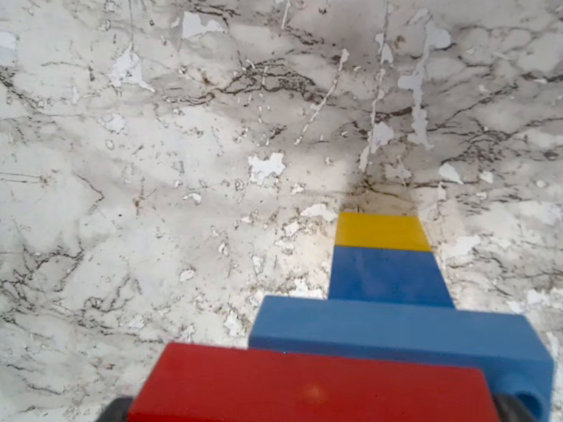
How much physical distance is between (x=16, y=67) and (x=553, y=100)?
8.64 inches

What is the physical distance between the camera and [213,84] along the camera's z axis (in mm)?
198

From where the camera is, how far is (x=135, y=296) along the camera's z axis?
0.757 feet

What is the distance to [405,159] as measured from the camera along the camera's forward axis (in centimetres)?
19.1

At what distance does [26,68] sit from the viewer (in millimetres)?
213

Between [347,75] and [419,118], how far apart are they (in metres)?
0.032

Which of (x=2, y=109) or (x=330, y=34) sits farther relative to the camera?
(x=2, y=109)

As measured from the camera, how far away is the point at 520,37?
0.171m

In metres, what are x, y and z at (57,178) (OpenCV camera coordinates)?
(-0.099, -0.015, 0.224)

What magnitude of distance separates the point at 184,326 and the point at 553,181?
162mm

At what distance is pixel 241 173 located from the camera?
0.674 ft

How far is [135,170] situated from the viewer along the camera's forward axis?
0.706 feet

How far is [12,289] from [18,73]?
0.311 ft

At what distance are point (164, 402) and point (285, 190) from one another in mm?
127

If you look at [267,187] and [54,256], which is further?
[54,256]

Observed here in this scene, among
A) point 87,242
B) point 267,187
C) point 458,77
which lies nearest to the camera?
point 458,77

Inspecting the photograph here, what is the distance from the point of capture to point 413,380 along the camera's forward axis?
0.089 meters

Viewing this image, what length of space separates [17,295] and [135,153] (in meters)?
0.091

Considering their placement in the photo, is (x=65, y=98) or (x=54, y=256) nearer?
(x=65, y=98)

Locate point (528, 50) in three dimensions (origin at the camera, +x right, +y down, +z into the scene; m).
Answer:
(0.090, -0.055, 0.172)

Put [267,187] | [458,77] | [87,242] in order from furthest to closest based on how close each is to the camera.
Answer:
1. [87,242]
2. [267,187]
3. [458,77]

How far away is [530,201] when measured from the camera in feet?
0.609

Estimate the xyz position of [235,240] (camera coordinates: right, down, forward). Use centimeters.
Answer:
(-1.9, 1.0, 21.4)
